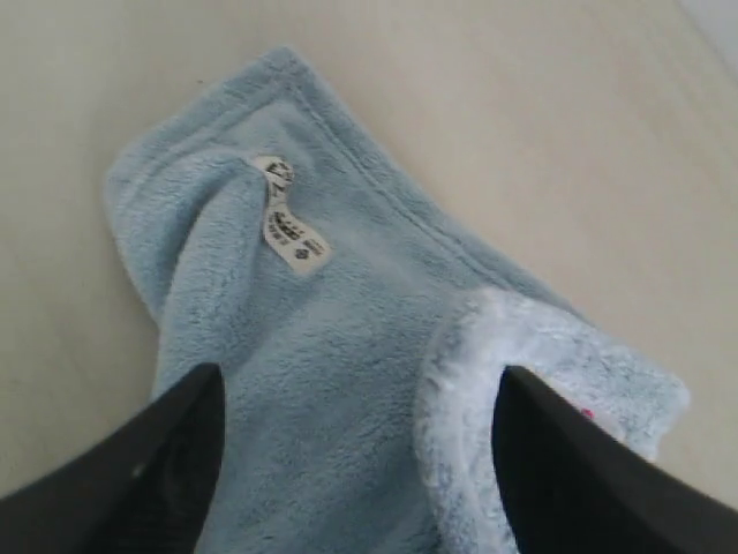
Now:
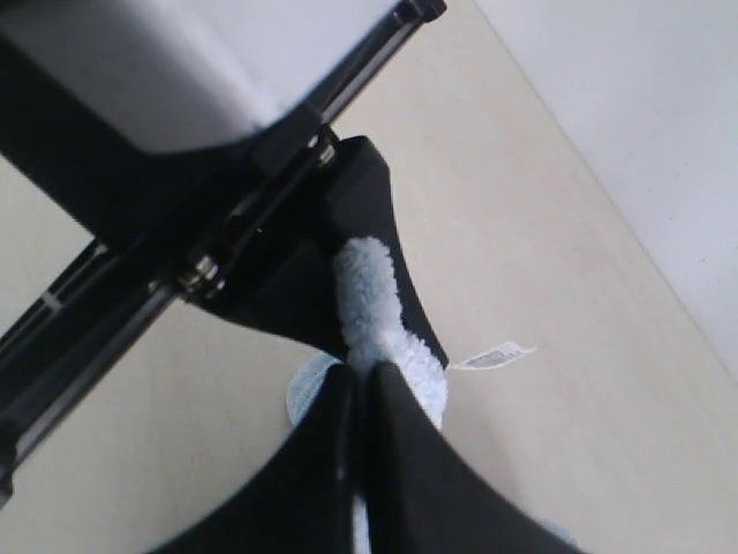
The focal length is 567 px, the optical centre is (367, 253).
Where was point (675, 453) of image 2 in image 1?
[680, 197]
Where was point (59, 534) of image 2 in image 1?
out of view
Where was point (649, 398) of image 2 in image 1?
[645, 132]
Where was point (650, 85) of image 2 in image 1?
out of view
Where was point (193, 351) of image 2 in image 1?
out of view
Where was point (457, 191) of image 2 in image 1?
out of view
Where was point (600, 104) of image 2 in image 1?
out of view
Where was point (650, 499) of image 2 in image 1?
[653, 260]
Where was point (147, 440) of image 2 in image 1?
out of view
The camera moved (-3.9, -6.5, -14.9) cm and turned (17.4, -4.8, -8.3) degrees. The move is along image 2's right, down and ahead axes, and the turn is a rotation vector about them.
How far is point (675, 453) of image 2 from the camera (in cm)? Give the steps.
Match in image 1: (680, 197)
Lens distortion: small
Corrected for the turn = (680, 197) rotated by (-17.4, 4.8, 8.3) degrees = (748, 426)
Shift in x = 748 - 675 = 73 px
Pixels from centre = 748 - 367 = 381 px
Depth = (focal length * move right - pixels from centre * move ahead) / shift = (567 * (-3.9) - 381 * (-14.9)) / 73 = (-2211.3 - (-5676.9)) / 73 = 3465.6 / 73 = 47.5 cm
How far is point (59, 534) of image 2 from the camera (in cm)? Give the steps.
Match in image 1: out of view, so can't triangulate
Depth by eye ~ 29.5 cm
